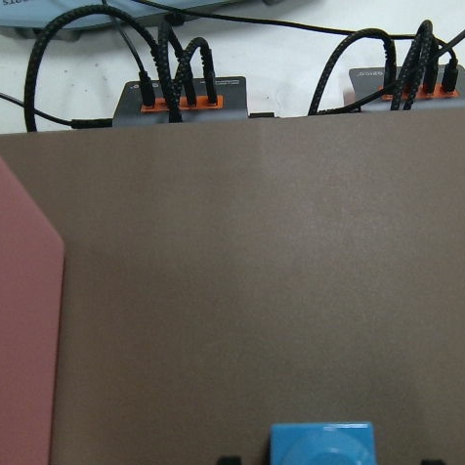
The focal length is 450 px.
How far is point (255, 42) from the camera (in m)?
0.397
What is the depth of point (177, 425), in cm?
17.0
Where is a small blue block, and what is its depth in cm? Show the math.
Location: (299, 444)
Edges: (271, 445), (373, 445)
Apparent size = 373 - 271 = 102 px
Real size ≈ 3.0 cm
Depth = focal length * real size / apparent size = 450 * 3.0 / 102 = 13.2 cm
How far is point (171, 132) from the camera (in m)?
0.225
